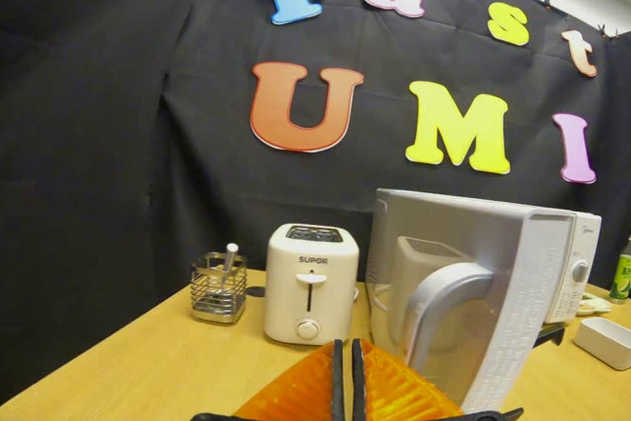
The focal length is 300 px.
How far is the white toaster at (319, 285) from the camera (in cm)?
37.8
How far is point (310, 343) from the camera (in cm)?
36.8
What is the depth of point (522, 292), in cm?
11.1
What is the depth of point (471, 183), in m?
0.850
